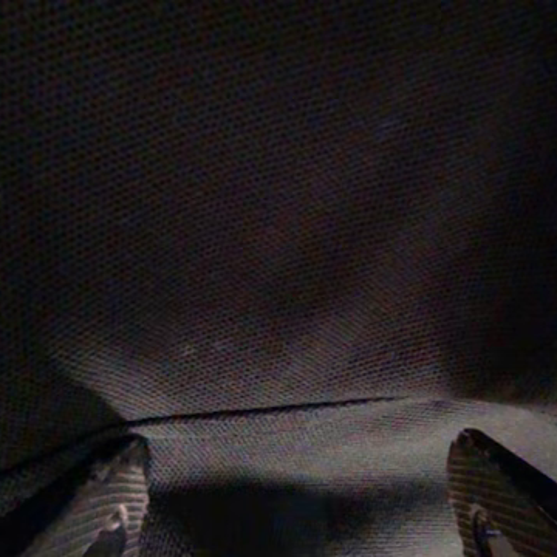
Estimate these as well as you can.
With a tolerance of 26mm, is the gripper pointed at the dark fabric at pixel (287, 237)? True or false?
Answer:
false
